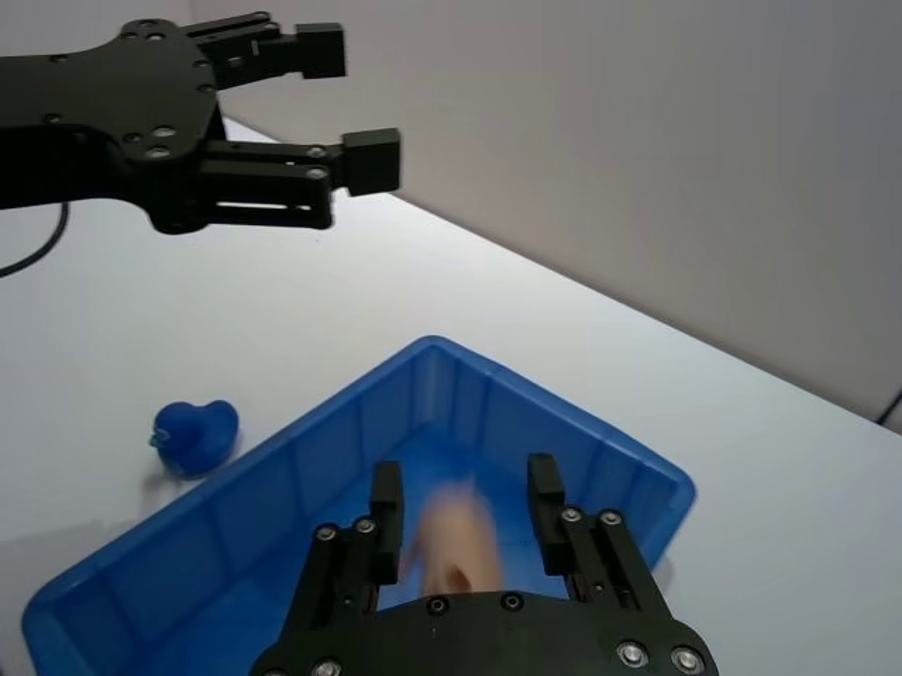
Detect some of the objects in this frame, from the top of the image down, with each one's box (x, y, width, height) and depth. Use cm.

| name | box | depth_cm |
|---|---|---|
| blue plastic bin | [23, 338, 672, 338] | 27.0 |
| blue rubber duck | [149, 400, 89, 77] | 32.6 |

